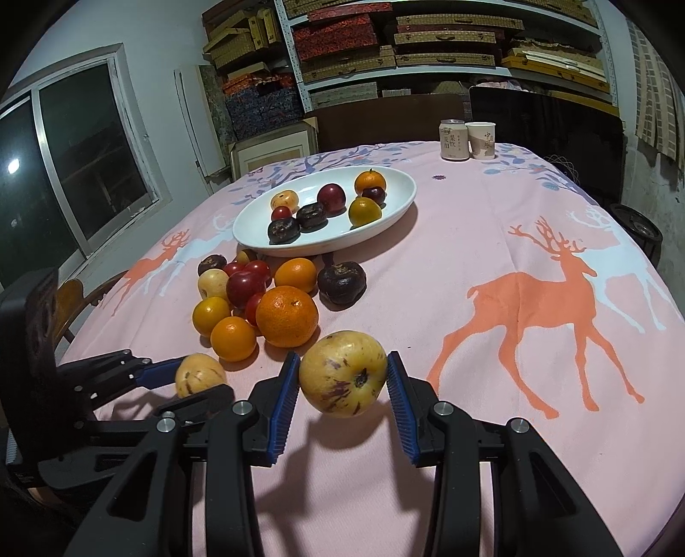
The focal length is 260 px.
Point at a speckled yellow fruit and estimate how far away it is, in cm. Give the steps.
Pixel: (343, 370)
Opposite edges: (330, 414), (355, 331)
Apparent span = sqrt((355 - 330)^2 + (414 - 331)^2) = 87 px
True span: about 3.8 cm
Distance from the camera = focal length * true span / apparent span = 260 * 3.8 / 87 = 11.4 cm
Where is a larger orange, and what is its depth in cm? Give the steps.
Pixel: (286, 312)
Opposite edges: (259, 303), (314, 331)
Apparent span = sqrt((314 - 259)^2 + (331 - 303)^2) = 62 px
True span: about 4.6 cm
Distance from the camera = focal length * true span / apparent span = 260 * 4.6 / 62 = 19.3 cm
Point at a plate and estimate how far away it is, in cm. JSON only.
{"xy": [251, 225], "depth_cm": 36.3}
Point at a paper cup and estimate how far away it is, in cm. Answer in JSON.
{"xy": [481, 132], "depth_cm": 43.3}
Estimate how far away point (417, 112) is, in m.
1.12
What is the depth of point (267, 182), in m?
0.61
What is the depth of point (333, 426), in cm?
14.5
